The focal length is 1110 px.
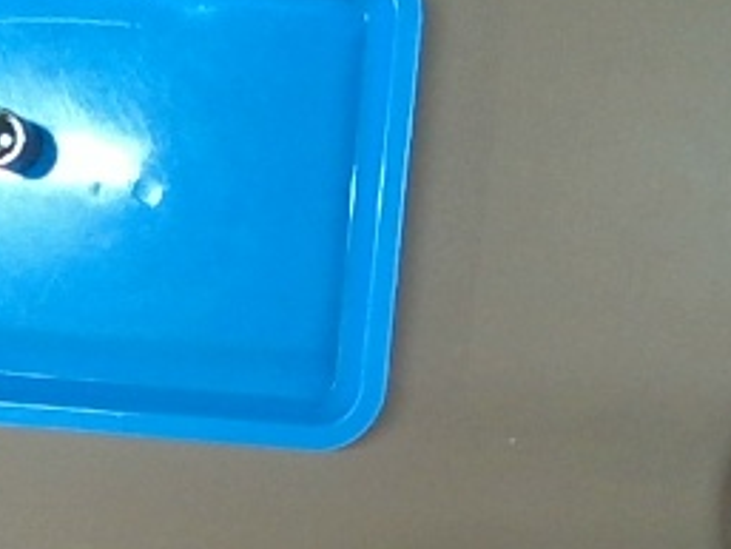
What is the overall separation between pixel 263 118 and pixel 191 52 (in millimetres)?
51

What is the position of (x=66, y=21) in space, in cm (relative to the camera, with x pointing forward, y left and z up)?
(60.0, 16.2, 13.5)

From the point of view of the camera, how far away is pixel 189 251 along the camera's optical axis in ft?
1.999

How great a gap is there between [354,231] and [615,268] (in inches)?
5.74

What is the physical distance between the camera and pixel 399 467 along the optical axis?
2.043ft

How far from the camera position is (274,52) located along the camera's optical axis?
0.611 m

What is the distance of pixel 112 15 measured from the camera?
603mm

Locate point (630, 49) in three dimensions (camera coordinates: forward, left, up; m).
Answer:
(0.629, -0.138, 0.117)

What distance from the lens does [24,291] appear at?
1.972 feet

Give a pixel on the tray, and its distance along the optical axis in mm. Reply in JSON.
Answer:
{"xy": [374, 192], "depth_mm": 601}

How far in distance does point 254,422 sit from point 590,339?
0.630ft

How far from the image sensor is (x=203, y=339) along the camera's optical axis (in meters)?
0.611

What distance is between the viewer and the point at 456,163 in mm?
622

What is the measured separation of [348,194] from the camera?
61.7 centimetres

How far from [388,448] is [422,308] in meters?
0.080
